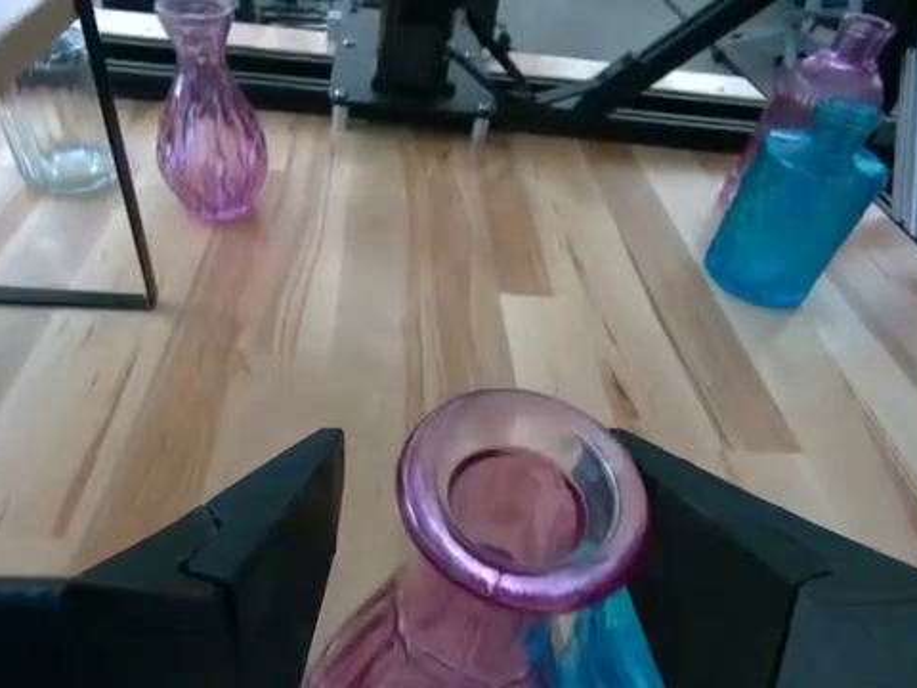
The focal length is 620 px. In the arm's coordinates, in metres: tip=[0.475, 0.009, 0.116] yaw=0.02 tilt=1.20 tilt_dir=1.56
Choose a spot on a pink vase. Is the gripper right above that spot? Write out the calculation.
Pink vase: pixel (518, 501)
Going straight down, the gripper lands at: (479, 457)
Error right in the image ≈ 0.004 m
Error up in the image ≈ -0.017 m
Image right, in the arm's axes = (cos(yaw), sin(yaw)) = (cos(0.02), sin(0.02)) = (1.000, 0.020)
Image up, in the arm's axes = (-sin(yaw), cos(yaw)) = (-0.020, 1.000)
Move = error right × image right + error up × image up = 0.004 × (1.000, 0.020) + (-0.017) × (-0.020, 1.000) = (0.004, -0.017) m
New position = tip + move = (0.475, 0.009) + (0.004, -0.017) = (0.479, -0.008) m
Length of the move = √(0.004² + (-0.017)²) = 0.017 m
Lined up (within 0.02 m)? 0.017 < 0.02, so yes
